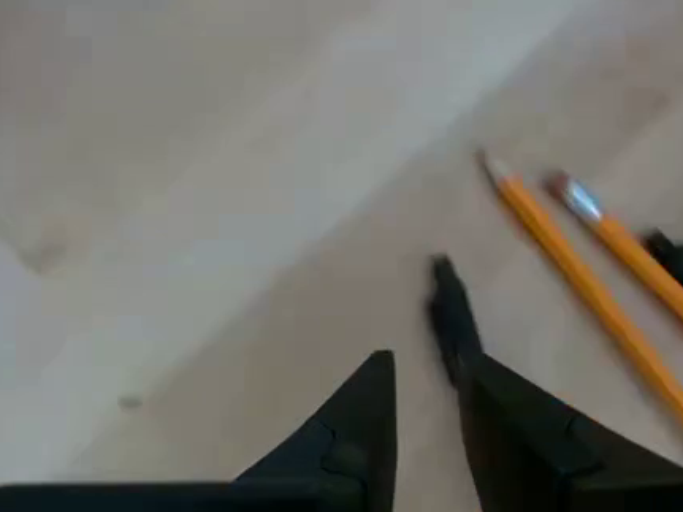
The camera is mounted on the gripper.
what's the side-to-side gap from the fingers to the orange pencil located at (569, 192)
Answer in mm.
Right 57 mm
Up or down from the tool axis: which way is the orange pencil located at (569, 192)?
Up
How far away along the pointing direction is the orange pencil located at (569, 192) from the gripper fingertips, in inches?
3.1 in
